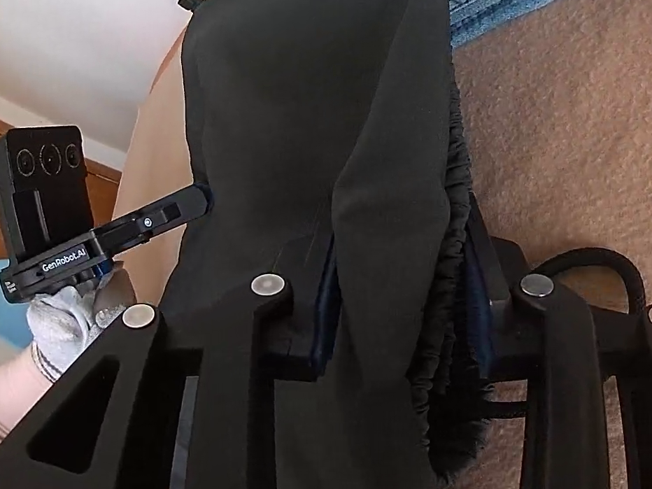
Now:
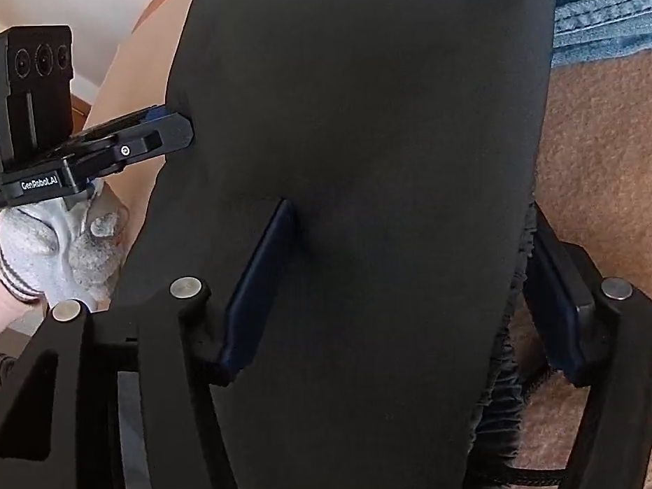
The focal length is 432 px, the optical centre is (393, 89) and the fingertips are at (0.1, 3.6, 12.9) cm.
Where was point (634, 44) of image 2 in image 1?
out of view
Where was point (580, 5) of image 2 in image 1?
out of view
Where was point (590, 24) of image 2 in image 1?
out of view
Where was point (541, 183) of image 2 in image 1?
[486, 136]
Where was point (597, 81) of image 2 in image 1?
[523, 34]
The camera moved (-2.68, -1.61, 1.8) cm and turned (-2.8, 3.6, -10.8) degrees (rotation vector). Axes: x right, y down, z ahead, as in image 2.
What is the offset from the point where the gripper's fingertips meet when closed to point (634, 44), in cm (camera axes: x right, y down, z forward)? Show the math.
Same point in image 1: out of view, so can't triangulate
Depth by eye ≈ 12.4 cm
Right of the camera ≈ 7.8 cm
Down from the camera ≈ -1.5 cm
Offset = (right, down, depth) - fingertips = (7.8, -1.5, 12.4) - (0.1, 3.6, 12.9) = (7.7, -5.1, -0.5) cm
Is that point where the fingertips would close? no
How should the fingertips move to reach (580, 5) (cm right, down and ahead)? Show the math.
Same point in image 1: out of view, so can't triangulate
Depth by eye ≈ 11.4 cm
Right of the camera ≈ 5.4 cm
Down from the camera ≈ -2.4 cm
Offset = (right, down, depth) - fingertips = (5.4, -2.4, 11.4) - (0.1, 3.6, 12.9) = (5.3, -6.0, -1.5) cm
Is that point where the fingertips would close? no
